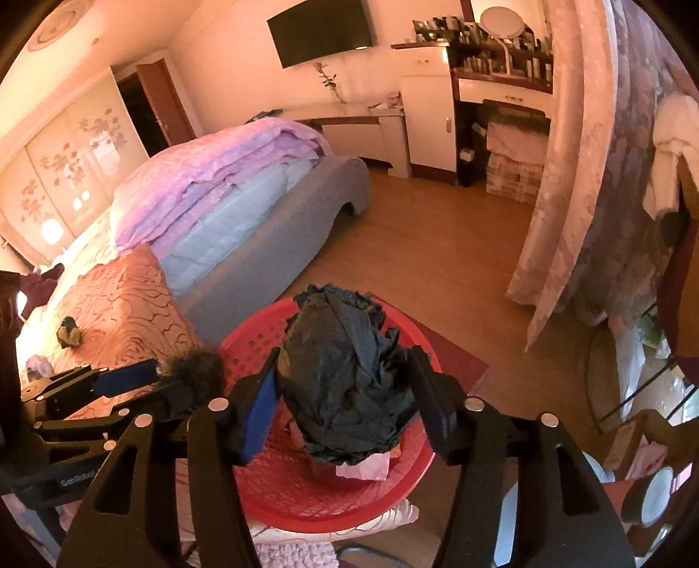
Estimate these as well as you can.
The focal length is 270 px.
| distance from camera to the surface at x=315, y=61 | 60.7 inches |
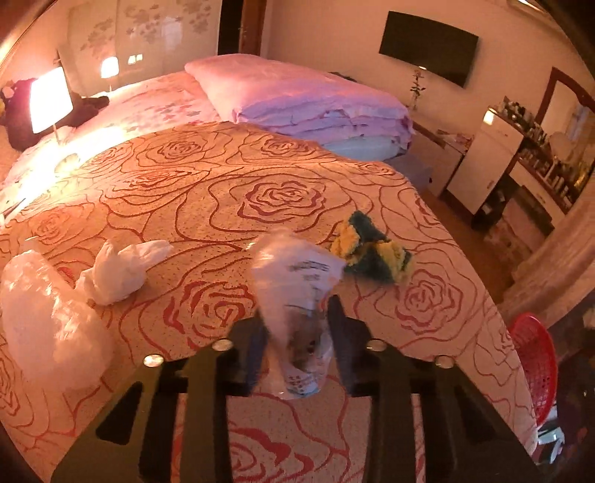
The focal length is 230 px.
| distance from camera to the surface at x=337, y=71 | 83.8 inches |
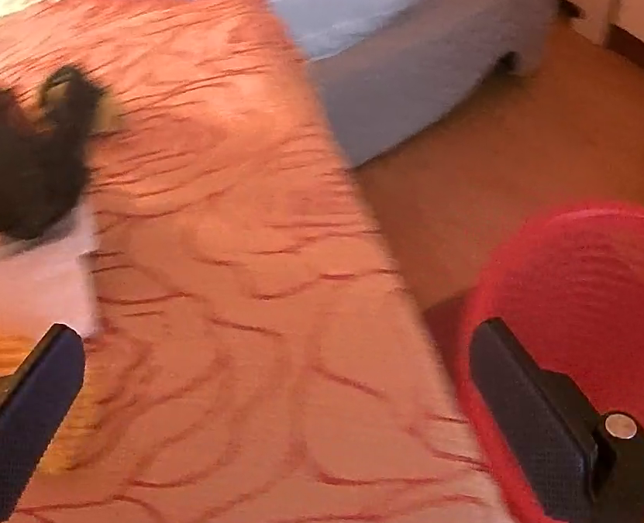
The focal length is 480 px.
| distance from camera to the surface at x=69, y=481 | 5.9 inches |
